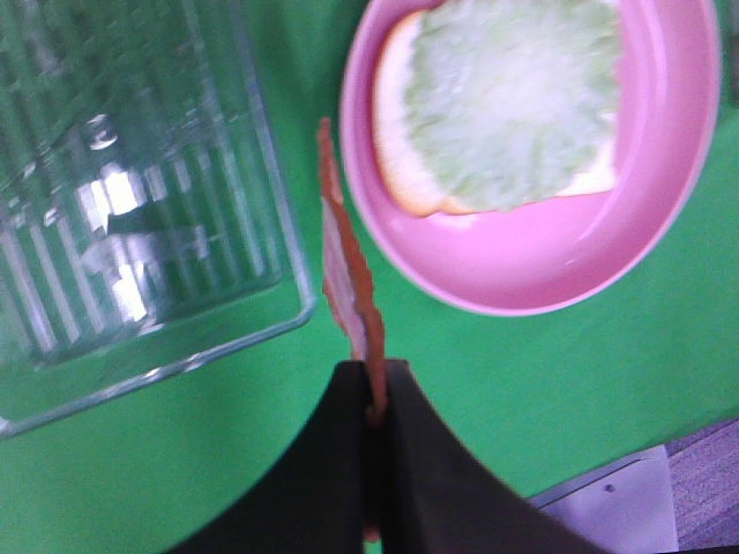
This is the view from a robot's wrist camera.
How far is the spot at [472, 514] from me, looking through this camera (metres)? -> About 0.066 m.
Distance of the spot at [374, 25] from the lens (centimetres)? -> Around 25.2 cm.
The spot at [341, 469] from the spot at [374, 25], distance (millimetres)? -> Roughly 217 mm.
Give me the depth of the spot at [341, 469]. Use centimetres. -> Close to 7.7 cm.
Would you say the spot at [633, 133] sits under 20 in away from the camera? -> yep
